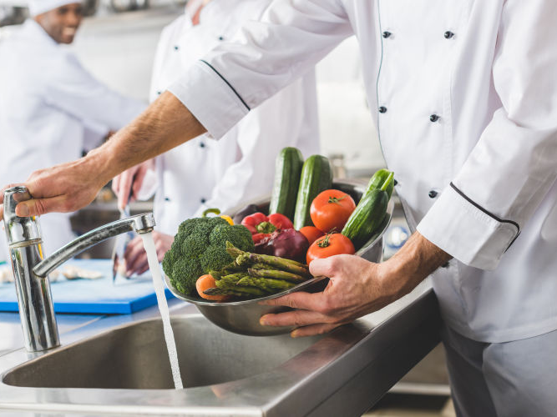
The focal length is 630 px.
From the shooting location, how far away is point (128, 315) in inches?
48.0

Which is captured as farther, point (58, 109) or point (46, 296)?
point (58, 109)

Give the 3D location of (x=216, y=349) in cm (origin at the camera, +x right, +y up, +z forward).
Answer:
(-11, -25, 111)

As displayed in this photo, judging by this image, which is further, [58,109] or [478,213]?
[58,109]

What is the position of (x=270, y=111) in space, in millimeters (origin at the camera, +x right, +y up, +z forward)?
(-24, 276, 1794)

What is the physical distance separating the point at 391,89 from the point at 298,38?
25 cm

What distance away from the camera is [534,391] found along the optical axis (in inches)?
40.3

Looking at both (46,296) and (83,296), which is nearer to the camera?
(46,296)

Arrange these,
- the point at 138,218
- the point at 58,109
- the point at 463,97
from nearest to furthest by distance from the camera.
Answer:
the point at 138,218 < the point at 463,97 < the point at 58,109

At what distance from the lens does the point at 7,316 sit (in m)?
1.29

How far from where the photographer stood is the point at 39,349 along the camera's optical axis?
1002mm

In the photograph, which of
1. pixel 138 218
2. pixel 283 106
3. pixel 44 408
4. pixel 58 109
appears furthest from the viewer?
pixel 58 109

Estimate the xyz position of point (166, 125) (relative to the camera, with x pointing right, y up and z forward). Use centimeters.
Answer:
(-21, 16, 120)

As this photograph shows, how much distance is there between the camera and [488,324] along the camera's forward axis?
1.05 metres

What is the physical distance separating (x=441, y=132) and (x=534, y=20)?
0.79 ft

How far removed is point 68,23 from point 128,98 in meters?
0.47

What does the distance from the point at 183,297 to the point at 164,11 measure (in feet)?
9.85

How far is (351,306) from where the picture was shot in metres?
0.86

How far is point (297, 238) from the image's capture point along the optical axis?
3.12 feet

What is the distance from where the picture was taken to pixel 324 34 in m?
1.29

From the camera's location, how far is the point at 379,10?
1.12 m

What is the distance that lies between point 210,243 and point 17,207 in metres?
0.31

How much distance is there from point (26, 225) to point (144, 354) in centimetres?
32
